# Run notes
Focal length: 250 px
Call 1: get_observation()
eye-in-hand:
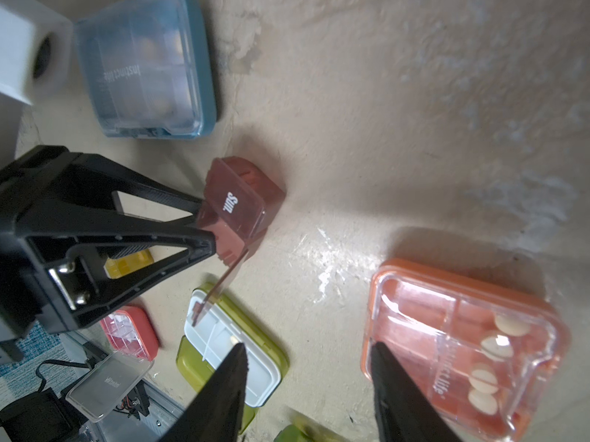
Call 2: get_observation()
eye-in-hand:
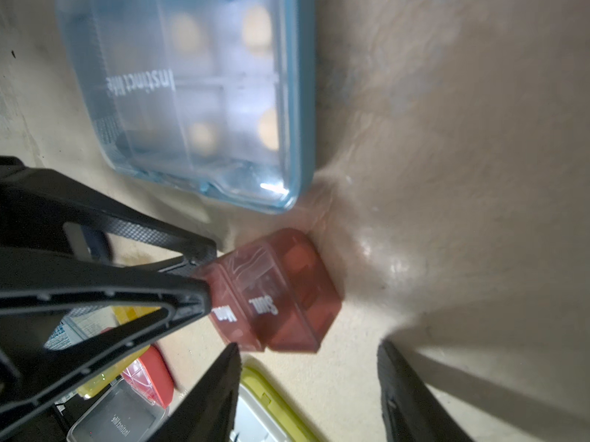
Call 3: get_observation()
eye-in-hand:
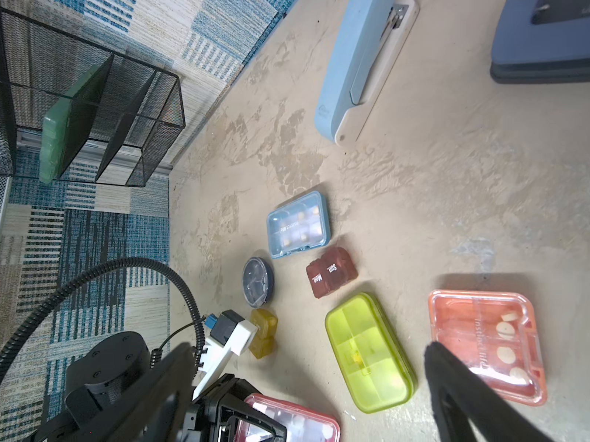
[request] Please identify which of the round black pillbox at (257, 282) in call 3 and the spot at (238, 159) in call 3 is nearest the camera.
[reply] The round black pillbox at (257, 282) in call 3.
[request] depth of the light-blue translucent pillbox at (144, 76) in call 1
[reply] Approx. 6.2 in.
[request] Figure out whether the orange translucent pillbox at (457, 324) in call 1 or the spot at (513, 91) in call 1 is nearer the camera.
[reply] The spot at (513, 91) in call 1.
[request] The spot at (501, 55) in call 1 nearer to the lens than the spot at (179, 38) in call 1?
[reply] Yes.
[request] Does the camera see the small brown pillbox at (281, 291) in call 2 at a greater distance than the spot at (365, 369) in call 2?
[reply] No.
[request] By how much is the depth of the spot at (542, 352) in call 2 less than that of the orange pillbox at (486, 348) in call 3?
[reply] 4.6 in.
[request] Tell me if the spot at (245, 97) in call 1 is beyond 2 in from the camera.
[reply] Yes.
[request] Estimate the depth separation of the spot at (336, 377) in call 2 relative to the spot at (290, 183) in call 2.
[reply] Approx. 1.8 in.
